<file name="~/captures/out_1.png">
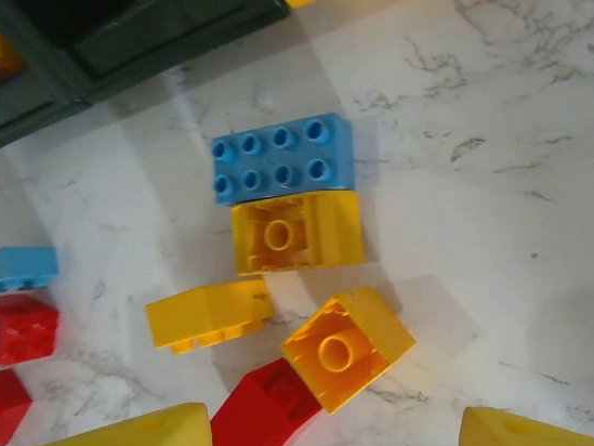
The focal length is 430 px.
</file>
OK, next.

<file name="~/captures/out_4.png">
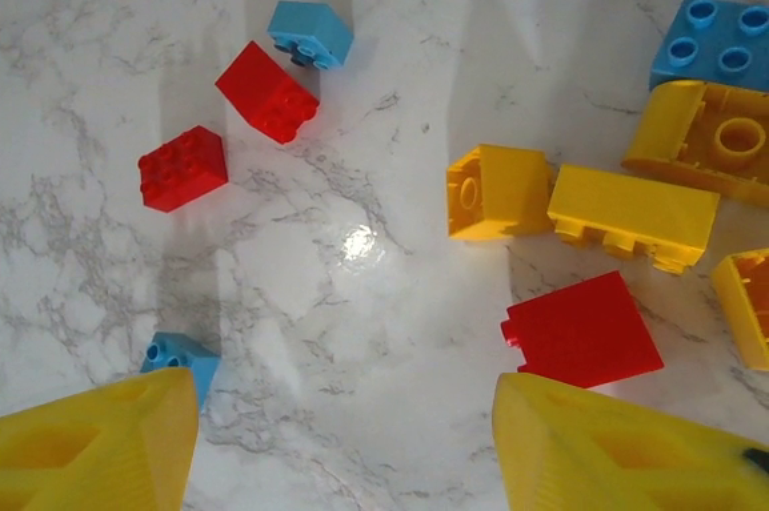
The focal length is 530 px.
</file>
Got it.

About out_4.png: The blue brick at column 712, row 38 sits 18.3cm from the gripper's fingertips.
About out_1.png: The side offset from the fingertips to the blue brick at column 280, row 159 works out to 2.4cm left.
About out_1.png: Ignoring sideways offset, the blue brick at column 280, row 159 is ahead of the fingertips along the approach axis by 11.6cm.
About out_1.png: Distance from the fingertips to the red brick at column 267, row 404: 9.0cm.
